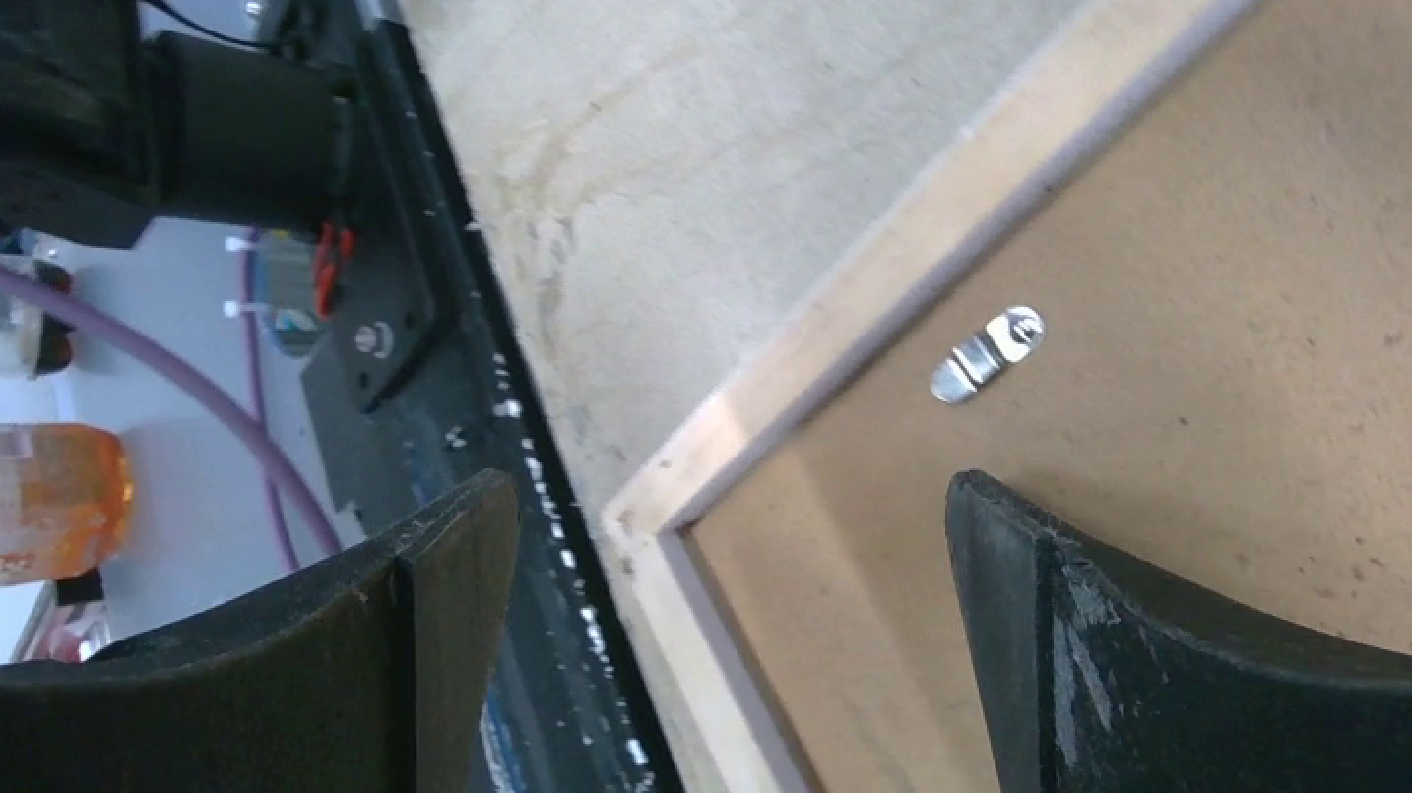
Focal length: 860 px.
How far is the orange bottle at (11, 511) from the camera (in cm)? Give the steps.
True size ~ 9.9 cm
Opposite edges: (8, 423), (14, 585)
Size in the image = sqrt((14 - 8)**2 + (585 - 423)**2) = 162 px
Depth = focal length * true size / size in the image = 860 * 9.9 / 162 = 52.6 cm
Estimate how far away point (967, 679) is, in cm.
16.1
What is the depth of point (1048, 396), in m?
0.149
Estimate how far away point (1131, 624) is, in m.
0.081
